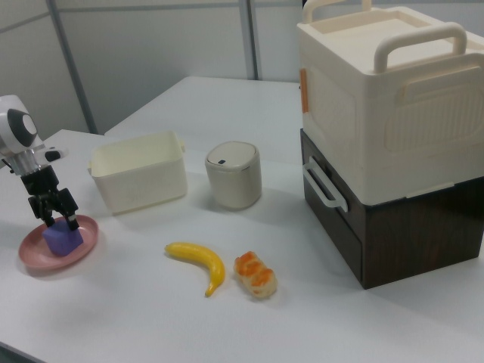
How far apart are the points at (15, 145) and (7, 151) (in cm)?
2.3
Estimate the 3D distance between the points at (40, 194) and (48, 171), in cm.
6.9
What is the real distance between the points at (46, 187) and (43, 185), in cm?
0.9
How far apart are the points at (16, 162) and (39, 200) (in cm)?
11.1
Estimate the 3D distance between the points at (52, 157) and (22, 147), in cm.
9.4
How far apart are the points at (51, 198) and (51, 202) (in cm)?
0.9
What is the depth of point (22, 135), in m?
0.982
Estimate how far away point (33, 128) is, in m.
1.034
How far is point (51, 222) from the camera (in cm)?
118.0
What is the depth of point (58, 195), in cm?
108.7
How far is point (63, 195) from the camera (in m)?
1.091
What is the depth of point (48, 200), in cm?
111.1
